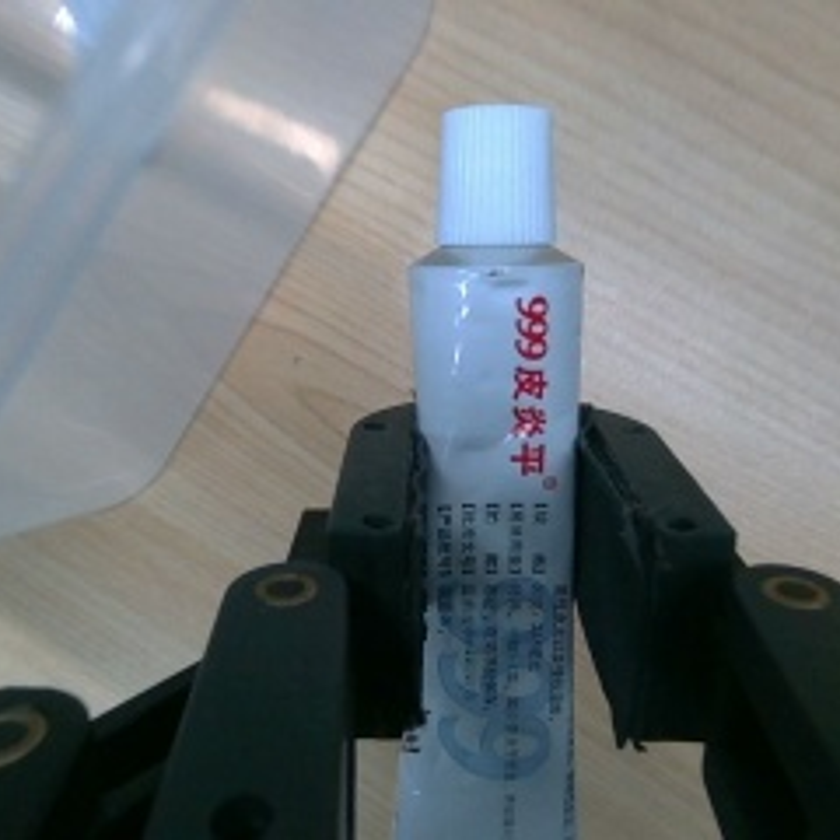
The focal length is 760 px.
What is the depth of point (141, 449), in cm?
19.9
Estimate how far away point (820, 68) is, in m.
0.184
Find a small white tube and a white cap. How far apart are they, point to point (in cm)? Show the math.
Small white tube: pixel (498, 285), depth: about 8.9 cm
White cap: pixel (498, 134), depth: about 9.2 cm
Difference in the image plane: about 1.9 cm
Depth difference = 9.2 - 8.9 = 0.3 cm
Distance = sqrt(difference in the image plane^2 + depth difference^2) = sqrt(1.9^2 + 0.3^2) = 1.9 cm
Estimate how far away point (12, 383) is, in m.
0.201
